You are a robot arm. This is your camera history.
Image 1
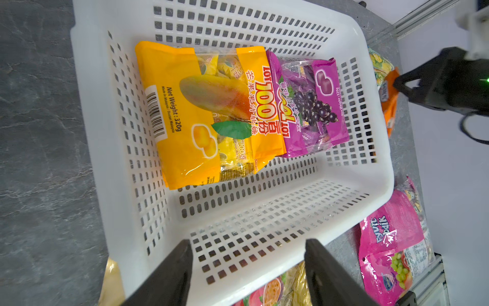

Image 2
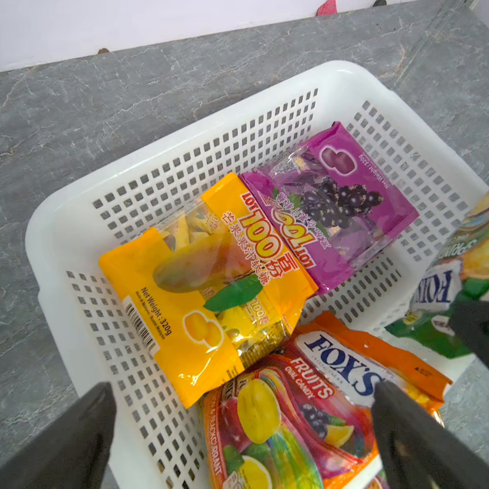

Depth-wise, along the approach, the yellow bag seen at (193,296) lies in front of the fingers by twelve centimetres.
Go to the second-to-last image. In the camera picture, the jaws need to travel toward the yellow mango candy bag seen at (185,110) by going up.
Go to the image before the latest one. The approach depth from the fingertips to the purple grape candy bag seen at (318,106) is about twenty centimetres.
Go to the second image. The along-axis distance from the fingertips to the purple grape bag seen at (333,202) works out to twenty centimetres.
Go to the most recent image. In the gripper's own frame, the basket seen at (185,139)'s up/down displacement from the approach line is five centimetres up.
